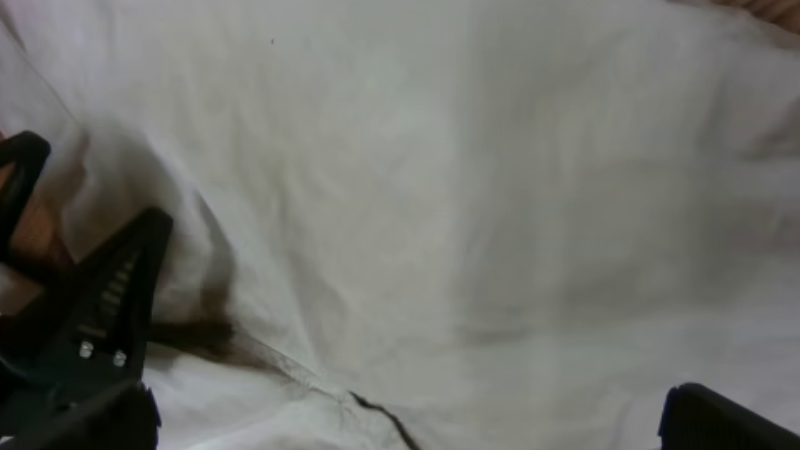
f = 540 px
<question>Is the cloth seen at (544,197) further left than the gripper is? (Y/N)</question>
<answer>N</answer>
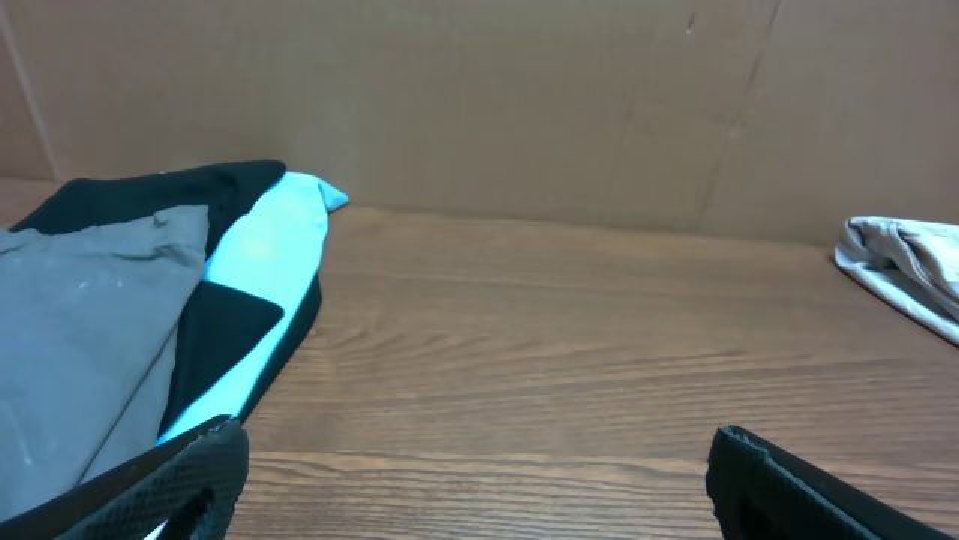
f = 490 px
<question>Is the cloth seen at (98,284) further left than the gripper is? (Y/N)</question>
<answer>Y</answer>
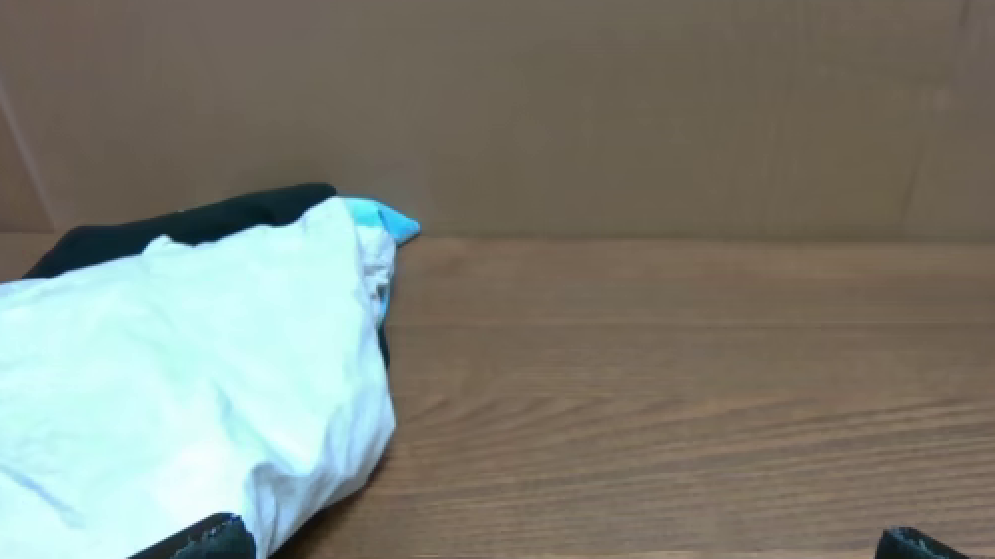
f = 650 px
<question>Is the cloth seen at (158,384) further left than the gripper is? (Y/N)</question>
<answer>Y</answer>
